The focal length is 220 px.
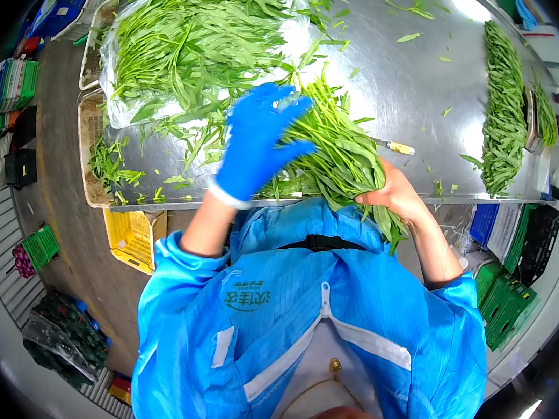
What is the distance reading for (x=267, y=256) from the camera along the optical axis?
0.894 ft

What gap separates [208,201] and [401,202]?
0.935ft

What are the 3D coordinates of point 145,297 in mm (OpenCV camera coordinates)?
(-221, 143, 280)

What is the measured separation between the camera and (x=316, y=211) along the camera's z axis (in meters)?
0.400

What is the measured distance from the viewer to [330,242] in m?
0.324

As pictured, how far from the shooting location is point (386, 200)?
30.4cm

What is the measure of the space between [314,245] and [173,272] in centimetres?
21.4

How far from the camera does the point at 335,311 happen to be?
0.614 feet

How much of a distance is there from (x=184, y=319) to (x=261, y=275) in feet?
0.339

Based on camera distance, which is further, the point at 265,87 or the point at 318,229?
the point at 265,87

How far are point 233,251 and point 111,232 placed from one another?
113.7 cm

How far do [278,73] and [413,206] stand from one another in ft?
1.376

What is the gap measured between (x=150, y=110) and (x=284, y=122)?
1.469 ft

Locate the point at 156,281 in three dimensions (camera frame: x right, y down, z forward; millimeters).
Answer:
(-185, 108, 272)

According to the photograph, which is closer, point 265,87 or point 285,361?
point 285,361

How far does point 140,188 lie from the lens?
22.79 inches

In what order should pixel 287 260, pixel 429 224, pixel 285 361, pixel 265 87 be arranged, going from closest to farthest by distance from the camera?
1. pixel 285 361
2. pixel 287 260
3. pixel 429 224
4. pixel 265 87

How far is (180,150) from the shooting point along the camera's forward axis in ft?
1.784

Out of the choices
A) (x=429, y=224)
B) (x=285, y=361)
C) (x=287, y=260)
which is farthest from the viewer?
(x=429, y=224)

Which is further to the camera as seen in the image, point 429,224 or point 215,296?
point 429,224

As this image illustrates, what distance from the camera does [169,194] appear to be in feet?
1.926

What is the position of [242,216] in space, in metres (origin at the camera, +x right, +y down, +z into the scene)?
(-0.122, 0.022, 0.698)

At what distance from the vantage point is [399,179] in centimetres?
30.3
